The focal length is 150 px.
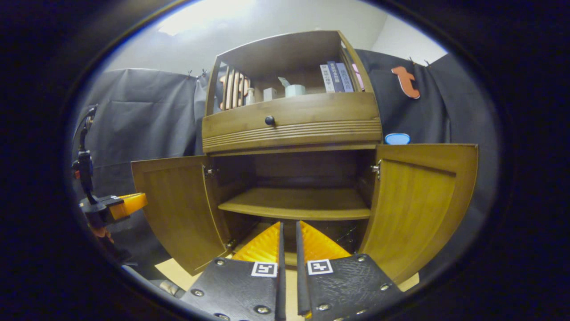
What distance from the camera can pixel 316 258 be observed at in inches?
2.93

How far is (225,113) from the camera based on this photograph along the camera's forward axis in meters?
0.319

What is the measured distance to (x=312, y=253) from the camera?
8.1cm

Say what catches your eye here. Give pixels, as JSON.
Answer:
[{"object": "bare inner shelf", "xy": [299, 202]}, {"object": "dark knob", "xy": [270, 120]}, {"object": "brown wooden shoe cabinet", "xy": [291, 122]}, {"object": "cup", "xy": [295, 90]}]

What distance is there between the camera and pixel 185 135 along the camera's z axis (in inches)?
28.86

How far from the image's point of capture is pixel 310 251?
0.084 meters

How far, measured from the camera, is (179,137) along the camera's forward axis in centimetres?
70.5
